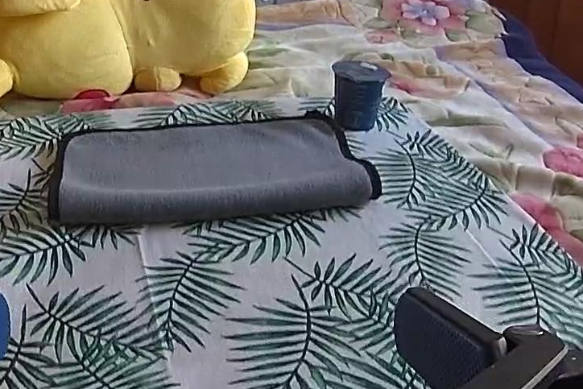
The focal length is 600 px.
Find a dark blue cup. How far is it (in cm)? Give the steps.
Pixel: (358, 97)
Opposite edges: (360, 61), (360, 131)
Span in pixels = 131 − 61 = 70 px
True span ≈ 7.9 cm
Distance from the camera = focal length × true span ÷ span in pixels = 600 × 7.9 ÷ 70 = 67.7 cm
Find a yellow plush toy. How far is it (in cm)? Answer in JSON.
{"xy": [121, 22], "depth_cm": 75.9}
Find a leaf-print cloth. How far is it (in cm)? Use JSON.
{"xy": [200, 304], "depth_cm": 40.4}
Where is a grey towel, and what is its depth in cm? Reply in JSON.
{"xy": [209, 169], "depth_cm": 55.3}
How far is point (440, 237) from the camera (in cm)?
47.6
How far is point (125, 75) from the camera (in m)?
0.77
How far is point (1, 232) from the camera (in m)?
0.47
